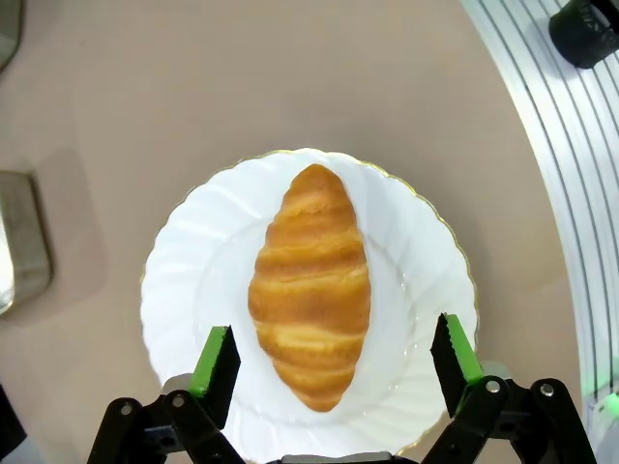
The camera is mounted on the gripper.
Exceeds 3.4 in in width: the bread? No
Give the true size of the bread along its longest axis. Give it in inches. 4.8 in, roughly.
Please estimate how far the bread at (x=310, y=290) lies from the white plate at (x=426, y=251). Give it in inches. ~2.9 in
